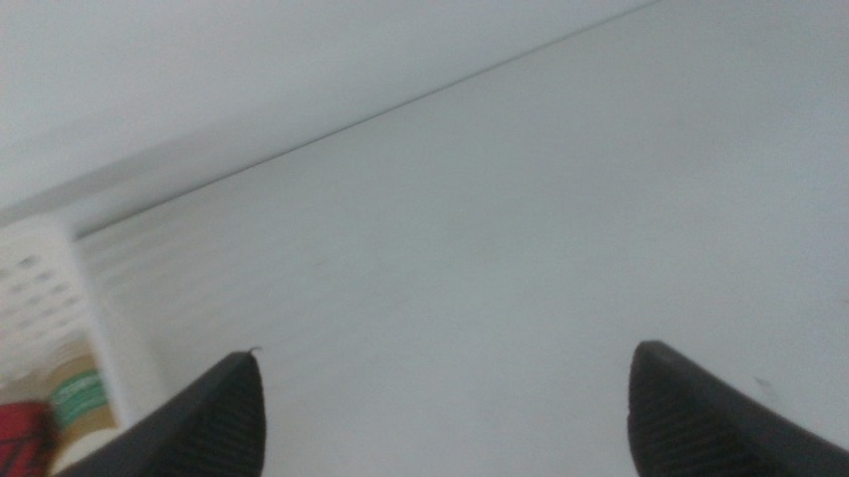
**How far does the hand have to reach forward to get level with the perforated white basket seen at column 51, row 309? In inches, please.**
9 in

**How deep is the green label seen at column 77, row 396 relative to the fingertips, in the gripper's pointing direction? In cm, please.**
20 cm

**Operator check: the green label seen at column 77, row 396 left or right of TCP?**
left

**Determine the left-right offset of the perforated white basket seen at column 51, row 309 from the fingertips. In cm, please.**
23 cm to the left

